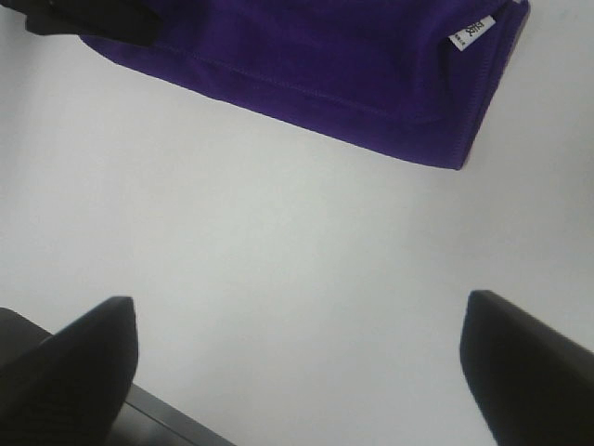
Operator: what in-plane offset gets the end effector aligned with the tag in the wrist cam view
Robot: Right: 4.2 inches, up: 2.6 inches.
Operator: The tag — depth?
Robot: About 11.3 inches.
